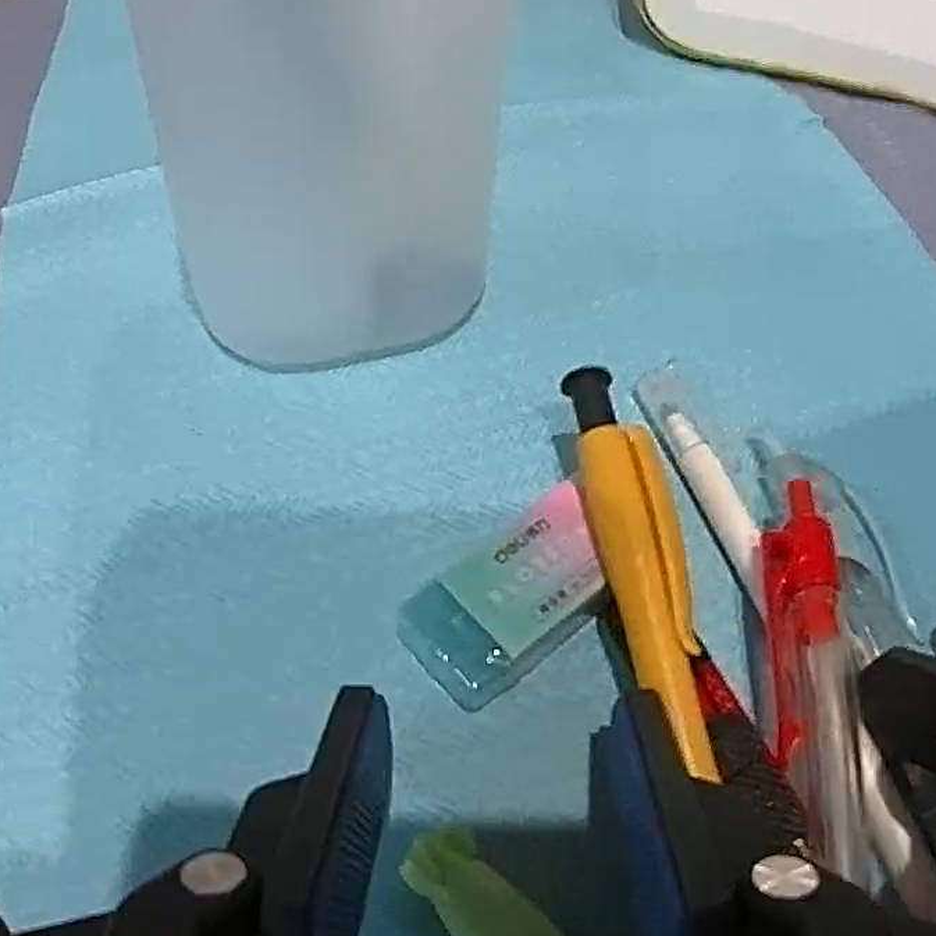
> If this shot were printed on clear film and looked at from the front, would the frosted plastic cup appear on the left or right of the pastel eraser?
left
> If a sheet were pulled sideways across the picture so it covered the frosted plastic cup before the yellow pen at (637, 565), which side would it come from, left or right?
left
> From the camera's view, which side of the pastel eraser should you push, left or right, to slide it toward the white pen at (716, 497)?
left
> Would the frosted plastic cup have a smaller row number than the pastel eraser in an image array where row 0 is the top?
yes
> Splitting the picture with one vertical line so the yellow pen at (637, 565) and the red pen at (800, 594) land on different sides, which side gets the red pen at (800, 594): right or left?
right
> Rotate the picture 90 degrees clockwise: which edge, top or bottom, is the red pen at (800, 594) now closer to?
bottom
